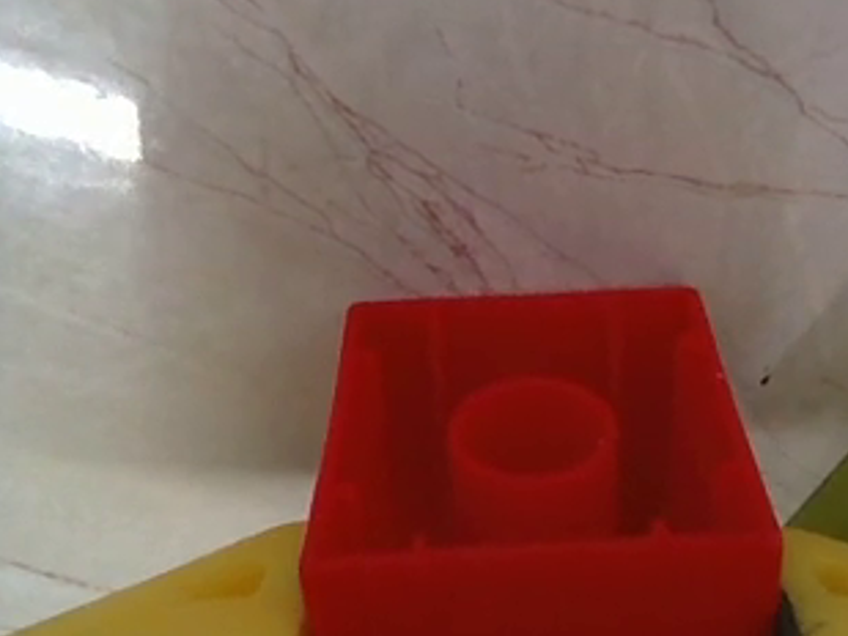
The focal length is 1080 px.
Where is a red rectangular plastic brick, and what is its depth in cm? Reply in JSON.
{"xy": [514, 409], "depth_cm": 8.7}
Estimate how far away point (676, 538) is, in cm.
7.1
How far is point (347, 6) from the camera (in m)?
0.08
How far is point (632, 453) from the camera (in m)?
0.10
